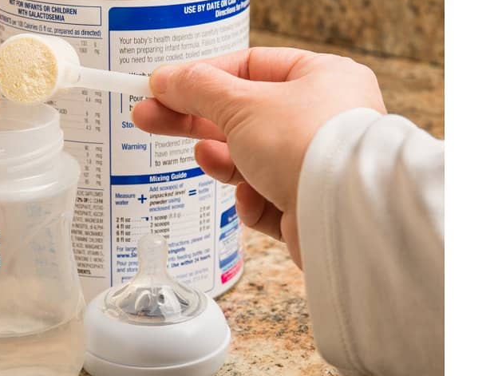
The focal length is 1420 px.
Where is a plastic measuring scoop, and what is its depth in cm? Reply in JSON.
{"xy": [53, 69], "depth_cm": 62.7}
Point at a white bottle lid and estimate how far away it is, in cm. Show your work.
Location: (154, 328)
Opposite edges: (85, 320), (231, 336)
Span in the image = √((231 − 85)² + (336 − 320)²) = 147 px
True span ≈ 6.7 cm
Distance = focal length × true span / span in the image = 1420 × 6.7 / 147 = 64.7 cm
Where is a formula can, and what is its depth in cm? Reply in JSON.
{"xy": [100, 125], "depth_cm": 65.9}
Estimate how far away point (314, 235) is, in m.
0.56
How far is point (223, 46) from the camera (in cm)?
66.7
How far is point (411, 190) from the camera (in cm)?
54.2
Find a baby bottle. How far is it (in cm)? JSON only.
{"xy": [2, 258], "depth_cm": 62.2}
